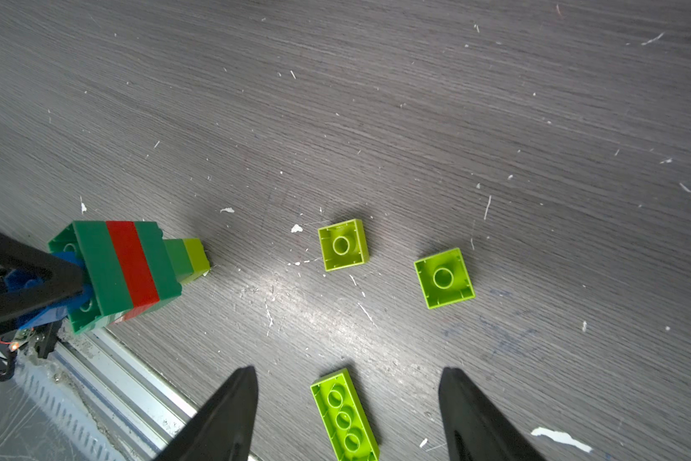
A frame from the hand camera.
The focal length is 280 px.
Q: State the gripper-frame displacement from the fingertips to the oblong lime green plastic brick at (x=345, y=420). Tell me briefly.
A: Travel 0.8 cm left, 14.5 cm down and 7.2 cm forward.
